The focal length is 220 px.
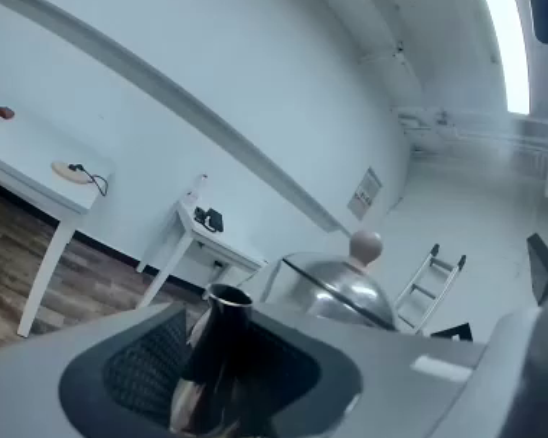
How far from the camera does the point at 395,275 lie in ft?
9.29

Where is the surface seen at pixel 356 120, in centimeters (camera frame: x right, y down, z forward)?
(93.3, -103.6, 225.3)

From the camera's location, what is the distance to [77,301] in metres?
0.90

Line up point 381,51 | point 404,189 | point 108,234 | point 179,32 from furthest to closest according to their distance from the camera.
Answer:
1. point 404,189
2. point 381,51
3. point 108,234
4. point 179,32

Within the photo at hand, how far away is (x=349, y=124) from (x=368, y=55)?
807mm

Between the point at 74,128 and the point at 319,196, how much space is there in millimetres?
2255

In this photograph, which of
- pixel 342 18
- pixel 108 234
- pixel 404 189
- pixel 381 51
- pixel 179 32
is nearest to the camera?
pixel 179 32

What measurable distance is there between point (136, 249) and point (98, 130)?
3.323 feet

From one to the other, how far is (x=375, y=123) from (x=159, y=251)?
272.2cm

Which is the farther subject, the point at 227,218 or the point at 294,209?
the point at 294,209

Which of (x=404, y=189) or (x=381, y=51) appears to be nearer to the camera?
(x=381, y=51)

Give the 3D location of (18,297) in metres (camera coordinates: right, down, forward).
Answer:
(-1.210, 0.442, 0.576)

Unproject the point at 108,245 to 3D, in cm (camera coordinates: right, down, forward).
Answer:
(-130.3, 24.4, 141.5)

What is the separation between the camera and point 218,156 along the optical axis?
1.67 meters

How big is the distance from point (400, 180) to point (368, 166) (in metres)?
0.95

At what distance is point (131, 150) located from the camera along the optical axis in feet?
4.20

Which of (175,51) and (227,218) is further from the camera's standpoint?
(227,218)

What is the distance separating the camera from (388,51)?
183.4 centimetres

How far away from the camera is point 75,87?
89.3 centimetres

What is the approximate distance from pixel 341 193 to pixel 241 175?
4.000 feet

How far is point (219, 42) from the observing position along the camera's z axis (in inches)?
48.57

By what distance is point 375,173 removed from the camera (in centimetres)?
275.9

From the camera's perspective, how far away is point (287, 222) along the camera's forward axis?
2346mm
